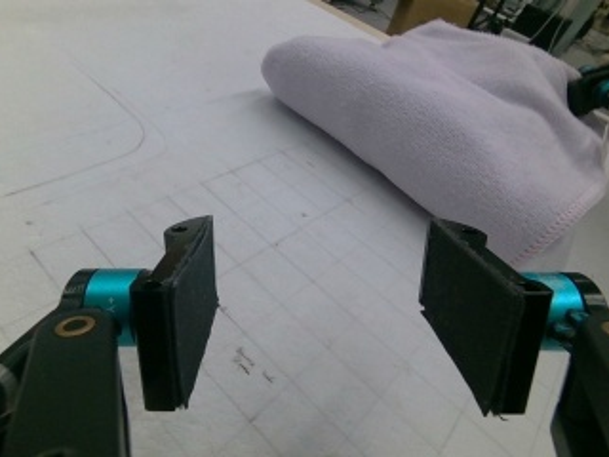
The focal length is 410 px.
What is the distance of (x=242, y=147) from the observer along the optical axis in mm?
226

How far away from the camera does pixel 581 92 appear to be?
0.296 metres

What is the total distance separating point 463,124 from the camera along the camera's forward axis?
0.699 feet

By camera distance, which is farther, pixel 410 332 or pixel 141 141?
pixel 141 141

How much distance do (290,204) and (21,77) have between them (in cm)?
16.3

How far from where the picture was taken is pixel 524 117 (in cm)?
23.9

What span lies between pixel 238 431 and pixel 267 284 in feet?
0.188

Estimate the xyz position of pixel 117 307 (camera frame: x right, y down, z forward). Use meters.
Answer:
(-0.035, 0.015, 0.074)

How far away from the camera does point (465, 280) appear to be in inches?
3.42

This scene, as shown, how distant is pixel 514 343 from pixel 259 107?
0.226 meters

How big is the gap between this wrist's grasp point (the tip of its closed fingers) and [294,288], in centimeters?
5.5

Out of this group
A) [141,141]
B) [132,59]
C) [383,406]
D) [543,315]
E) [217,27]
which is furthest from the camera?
[217,27]

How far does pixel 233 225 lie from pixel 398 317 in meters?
0.080

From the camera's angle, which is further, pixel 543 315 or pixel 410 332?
pixel 410 332

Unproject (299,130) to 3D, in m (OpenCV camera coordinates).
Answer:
(-0.003, -0.061, 0.259)

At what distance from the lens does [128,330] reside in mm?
74

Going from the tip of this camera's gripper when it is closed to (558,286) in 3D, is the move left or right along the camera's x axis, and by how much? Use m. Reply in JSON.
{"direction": "right", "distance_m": 0.045}

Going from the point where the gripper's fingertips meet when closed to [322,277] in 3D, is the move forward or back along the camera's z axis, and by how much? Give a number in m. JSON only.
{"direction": "forward", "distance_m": 0.061}

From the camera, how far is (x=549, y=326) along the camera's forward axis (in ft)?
0.252

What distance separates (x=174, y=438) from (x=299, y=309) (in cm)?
6.4

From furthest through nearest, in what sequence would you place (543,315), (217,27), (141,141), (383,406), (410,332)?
(217,27) > (141,141) > (410,332) > (383,406) > (543,315)

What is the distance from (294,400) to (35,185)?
13.3cm

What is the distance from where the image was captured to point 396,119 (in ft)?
0.728

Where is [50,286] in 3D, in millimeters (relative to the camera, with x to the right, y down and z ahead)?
(-86, 20, 134)

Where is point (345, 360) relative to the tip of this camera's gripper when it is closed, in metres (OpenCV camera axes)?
(0.012, 0.040, 0.035)

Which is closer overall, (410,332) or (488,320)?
(488,320)

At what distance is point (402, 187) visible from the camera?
0.232 meters
